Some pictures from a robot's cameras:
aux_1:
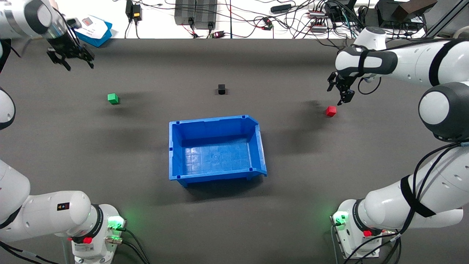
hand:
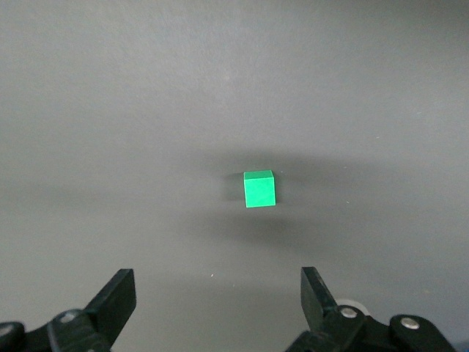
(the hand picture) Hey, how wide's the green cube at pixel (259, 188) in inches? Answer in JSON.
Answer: {"result_in": 1.4}
